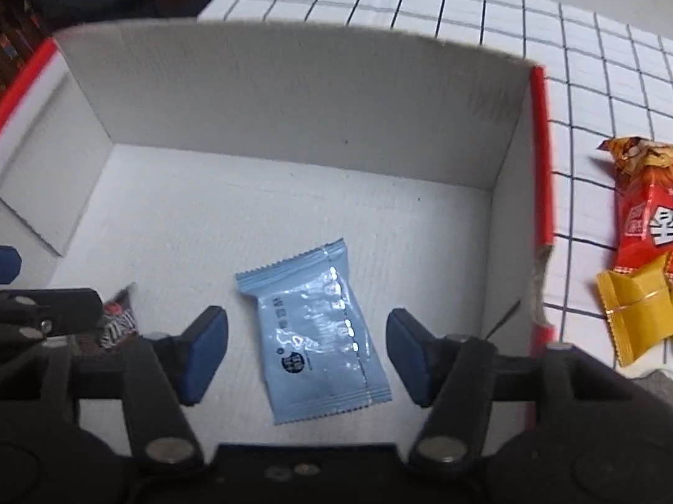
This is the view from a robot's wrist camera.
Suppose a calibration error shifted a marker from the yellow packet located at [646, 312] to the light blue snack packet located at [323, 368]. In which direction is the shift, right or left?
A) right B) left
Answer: B
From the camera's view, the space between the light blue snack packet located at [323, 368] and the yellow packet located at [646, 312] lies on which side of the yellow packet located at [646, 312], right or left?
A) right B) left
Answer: B
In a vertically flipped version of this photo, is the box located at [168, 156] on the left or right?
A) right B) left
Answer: B
